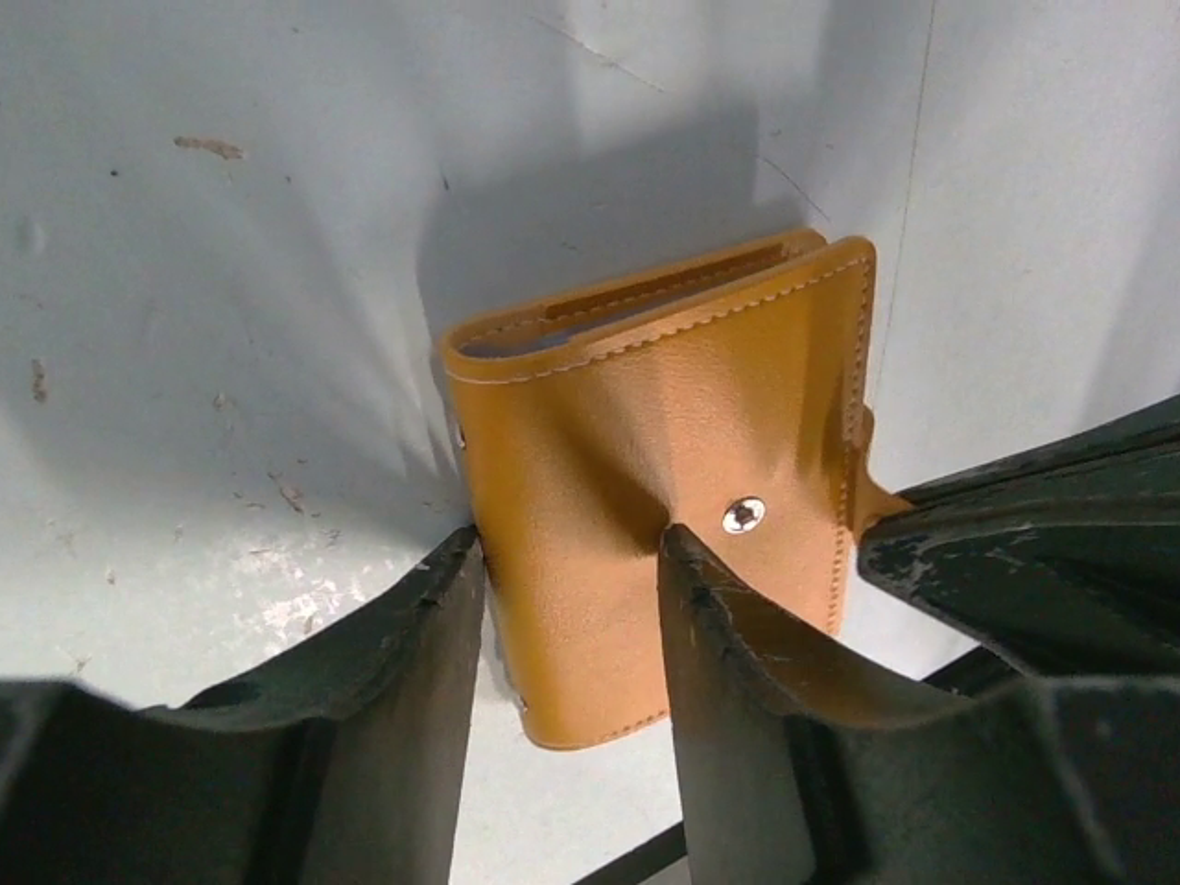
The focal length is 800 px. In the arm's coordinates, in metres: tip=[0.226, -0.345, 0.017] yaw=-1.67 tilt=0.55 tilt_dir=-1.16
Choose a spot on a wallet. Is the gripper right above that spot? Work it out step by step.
Wallet: pixel (657, 391)
Going straight down, the gripper lands at: (565, 545)
Error right in the picture ≈ 0.014 m
Error up in the picture ≈ 0.034 m
Picture right, in the arm's axes = (cos(yaw), sin(yaw)) = (cos(-1.67), sin(-1.67)) = (-0.099, -0.995)
Picture up, in the arm's axes = (-sin(yaw), cos(yaw)) = (0.995, -0.099)
Move = error right × picture right + error up × picture up = 0.014 × (-0.099, -0.995) + 0.034 × (0.995, -0.099) = (0.032, -0.017) m
New position = tip + move = (0.226, -0.345) + (0.032, -0.017) = (0.258, -0.362) m
Length of the move = √(0.032² + (-0.017)²) = 0.036 m
Lined up (within 0.02 m)? 0.036 ≥ 0.02, so no
